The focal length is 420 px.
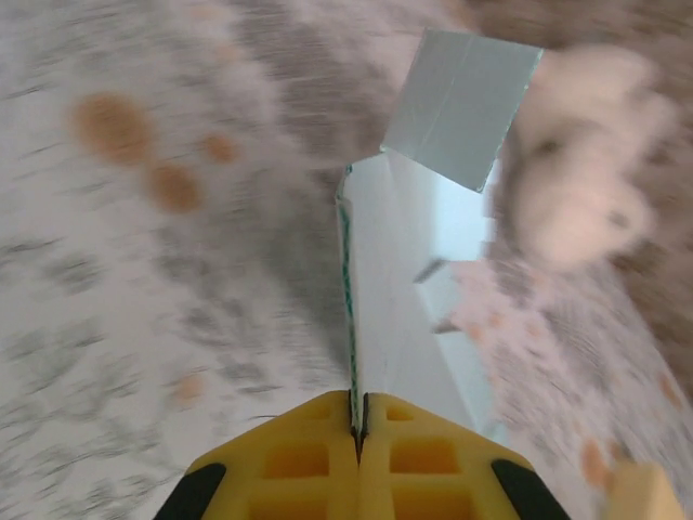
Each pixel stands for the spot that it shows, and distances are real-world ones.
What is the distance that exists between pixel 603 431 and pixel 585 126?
0.325 m

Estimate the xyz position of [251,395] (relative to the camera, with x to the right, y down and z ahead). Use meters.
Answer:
(-0.053, 0.073, 0.228)

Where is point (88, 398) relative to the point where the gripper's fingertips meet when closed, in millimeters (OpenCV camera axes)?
(-116, 26, 89)

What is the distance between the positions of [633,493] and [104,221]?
0.521m

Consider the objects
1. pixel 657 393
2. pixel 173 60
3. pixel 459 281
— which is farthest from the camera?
pixel 657 393

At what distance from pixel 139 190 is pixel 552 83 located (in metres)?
0.384

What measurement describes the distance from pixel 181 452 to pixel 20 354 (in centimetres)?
8.2

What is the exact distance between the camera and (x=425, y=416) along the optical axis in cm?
7.9

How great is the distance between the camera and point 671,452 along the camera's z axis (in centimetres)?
55.6

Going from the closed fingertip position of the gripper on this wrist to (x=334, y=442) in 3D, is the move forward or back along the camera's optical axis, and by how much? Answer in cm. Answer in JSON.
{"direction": "back", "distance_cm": 2.3}

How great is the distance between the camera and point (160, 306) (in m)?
0.210

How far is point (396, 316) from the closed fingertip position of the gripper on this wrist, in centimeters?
20.4

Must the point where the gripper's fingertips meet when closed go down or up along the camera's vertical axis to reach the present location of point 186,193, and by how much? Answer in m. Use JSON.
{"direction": "up", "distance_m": 0.071}

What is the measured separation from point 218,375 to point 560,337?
1.215 feet

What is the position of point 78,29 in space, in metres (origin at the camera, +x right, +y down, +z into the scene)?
(-0.141, -0.120, 0.217)

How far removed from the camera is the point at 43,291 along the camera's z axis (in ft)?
0.596

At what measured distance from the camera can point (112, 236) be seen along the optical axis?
204 millimetres

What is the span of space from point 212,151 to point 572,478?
1.399 feet

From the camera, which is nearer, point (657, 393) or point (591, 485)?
point (591, 485)

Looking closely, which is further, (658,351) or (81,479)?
(658,351)

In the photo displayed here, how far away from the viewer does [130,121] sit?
0.222 metres

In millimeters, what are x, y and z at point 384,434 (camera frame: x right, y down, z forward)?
(6, 30, 72)

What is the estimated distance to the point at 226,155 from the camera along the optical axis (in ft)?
0.831

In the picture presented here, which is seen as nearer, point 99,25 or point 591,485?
point 99,25

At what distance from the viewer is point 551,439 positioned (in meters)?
0.392

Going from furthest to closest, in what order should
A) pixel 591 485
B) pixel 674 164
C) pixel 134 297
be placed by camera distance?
pixel 674 164 > pixel 591 485 > pixel 134 297

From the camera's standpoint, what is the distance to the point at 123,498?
0.597 ft
